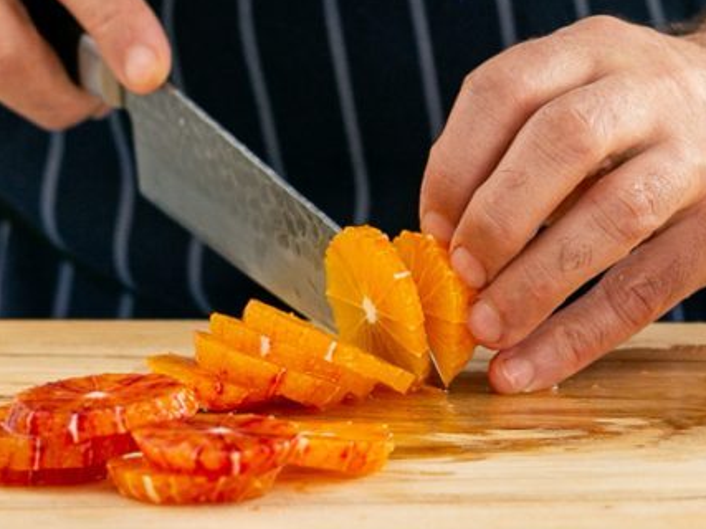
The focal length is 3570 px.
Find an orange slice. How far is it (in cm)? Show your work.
Pixel: (98, 405)
Opposite edges: (5, 415), (195, 395)
Size in pixels = sqrt((195 - 5)**2 + (415 - 395)**2) = 191 px
Physical size ~ 6.5 cm
Depth = focal length * physical size / size in pixels = 3570 * 6.5 / 191 = 121.5 cm
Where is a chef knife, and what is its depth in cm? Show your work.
Pixel: (219, 187)
Opposite edges: (76, 48), (331, 316)
Size in pixels = sqrt((331 - 76)**2 + (316 - 48)**2) = 370 px
Physical size ~ 14.9 cm
Depth = focal length * physical size / size in pixels = 3570 * 14.9 / 370 = 143.8 cm
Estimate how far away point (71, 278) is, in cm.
160.8
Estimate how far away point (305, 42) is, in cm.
156.0
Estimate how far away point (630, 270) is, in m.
1.34
